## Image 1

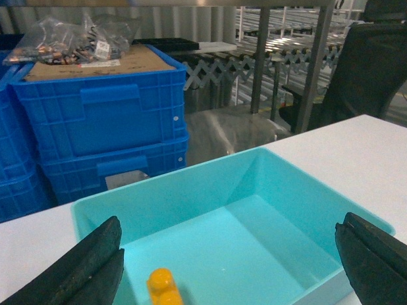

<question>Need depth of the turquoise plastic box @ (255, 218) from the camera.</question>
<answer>17.7 inches or so.</answer>
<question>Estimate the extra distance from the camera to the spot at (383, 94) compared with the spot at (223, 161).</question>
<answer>The spot at (383, 94) is farther by 34.2 inches.</answer>
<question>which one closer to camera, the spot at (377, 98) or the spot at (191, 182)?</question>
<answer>The spot at (191, 182) is nearer.</answer>
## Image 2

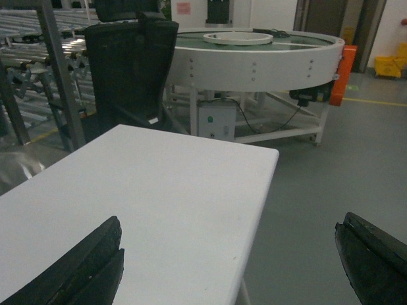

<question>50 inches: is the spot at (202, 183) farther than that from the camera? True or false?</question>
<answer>false</answer>
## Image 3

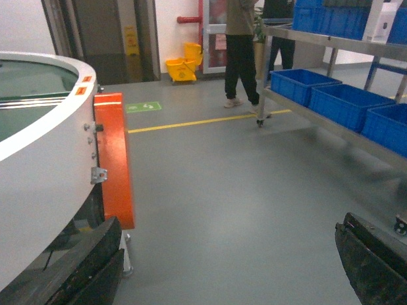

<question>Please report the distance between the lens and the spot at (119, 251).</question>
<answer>Depth: 4.2 inches.</answer>
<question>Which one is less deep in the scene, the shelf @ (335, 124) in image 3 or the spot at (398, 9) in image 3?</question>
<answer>The spot at (398, 9) in image 3 is closest.</answer>
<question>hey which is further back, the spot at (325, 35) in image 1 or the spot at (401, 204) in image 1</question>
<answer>It's the spot at (325, 35) in image 1.</answer>
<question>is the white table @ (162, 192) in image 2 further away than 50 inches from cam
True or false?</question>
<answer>false</answer>
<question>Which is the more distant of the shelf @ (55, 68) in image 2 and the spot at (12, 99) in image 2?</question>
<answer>That's the spot at (12, 99) in image 2.</answer>
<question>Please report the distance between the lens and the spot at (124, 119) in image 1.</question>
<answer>About 21.7 inches.</answer>
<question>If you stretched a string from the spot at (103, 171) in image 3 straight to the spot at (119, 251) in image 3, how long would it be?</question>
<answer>About 29.2 inches, straight-line.</answer>
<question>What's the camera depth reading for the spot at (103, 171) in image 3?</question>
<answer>About 31.5 inches.</answer>
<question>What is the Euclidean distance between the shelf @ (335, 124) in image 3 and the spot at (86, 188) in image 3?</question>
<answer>Close to 60.7 inches.</answer>
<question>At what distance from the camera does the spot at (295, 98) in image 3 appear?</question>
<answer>80.8 inches, roughly.</answer>
